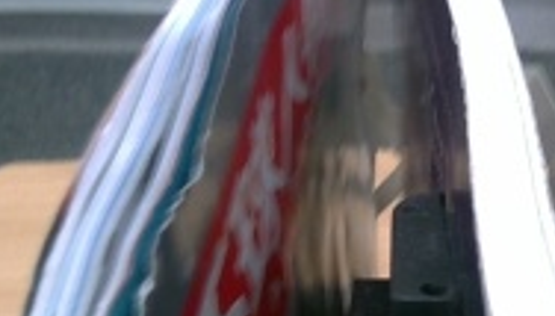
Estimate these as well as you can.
Q1. Depth-wise, which is further back, the point at (x=538, y=22) or the point at (x=544, y=95)?
A1. The point at (x=538, y=22).

Q2. Depth-wise, which is further back, the point at (x=1, y=31) or the point at (x=16, y=152)?
A2. The point at (x=1, y=31).

Q3. How much is the distance from the point at (x=16, y=152) to the point at (x=1, y=31)? Measure in metres.
A3. 0.38 metres.

Q4. distance camera the point at (x=39, y=39)
Measure in metres.
A4. 1.68 metres.

Q5. What is the true 3D distance from the point at (x=544, y=95) to the point at (x=538, y=22)? Measure in metres.
A5. 1.57 metres.

